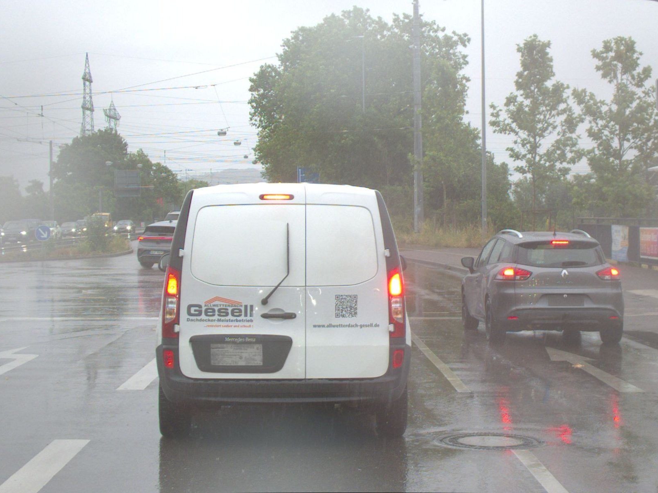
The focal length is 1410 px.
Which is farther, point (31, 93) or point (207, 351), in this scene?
point (31, 93)

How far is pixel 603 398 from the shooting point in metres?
17.2

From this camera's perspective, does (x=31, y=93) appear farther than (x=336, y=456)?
Yes

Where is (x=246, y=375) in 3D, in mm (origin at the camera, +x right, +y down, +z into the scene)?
(-547, 853, 9368)

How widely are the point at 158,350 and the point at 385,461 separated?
65.5 inches

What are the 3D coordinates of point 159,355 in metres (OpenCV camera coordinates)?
(-1.12, 0.72, 9.33)

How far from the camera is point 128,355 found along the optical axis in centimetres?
929

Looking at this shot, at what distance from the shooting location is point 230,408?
937 centimetres

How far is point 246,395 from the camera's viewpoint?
937 centimetres

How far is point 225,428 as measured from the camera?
367 inches

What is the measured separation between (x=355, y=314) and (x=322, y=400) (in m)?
0.61

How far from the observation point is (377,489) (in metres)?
8.77

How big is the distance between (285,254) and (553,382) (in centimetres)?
873

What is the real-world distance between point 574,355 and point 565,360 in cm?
25

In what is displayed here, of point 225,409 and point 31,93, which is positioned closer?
point 225,409

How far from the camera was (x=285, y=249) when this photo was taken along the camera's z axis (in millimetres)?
9372

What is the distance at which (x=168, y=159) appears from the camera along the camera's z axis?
30.8 feet

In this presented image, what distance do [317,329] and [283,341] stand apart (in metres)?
0.24

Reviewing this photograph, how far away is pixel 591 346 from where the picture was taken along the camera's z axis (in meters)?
17.4

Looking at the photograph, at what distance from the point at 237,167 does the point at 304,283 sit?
898mm

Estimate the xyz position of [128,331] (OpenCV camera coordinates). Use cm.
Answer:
(-133, 56, 936)
